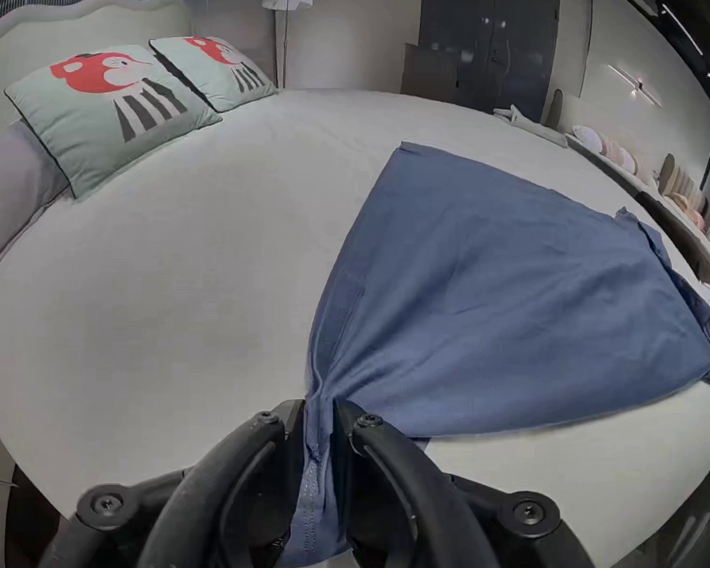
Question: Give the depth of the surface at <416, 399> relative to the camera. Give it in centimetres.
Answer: 13.2 cm

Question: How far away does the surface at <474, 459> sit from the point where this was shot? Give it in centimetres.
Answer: 11.7 cm

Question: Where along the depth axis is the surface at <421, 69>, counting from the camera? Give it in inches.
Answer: 56.4 in

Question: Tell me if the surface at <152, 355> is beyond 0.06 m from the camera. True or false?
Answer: true

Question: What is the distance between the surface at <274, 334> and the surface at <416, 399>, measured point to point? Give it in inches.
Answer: 3.6 in

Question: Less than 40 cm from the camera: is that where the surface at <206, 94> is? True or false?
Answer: false

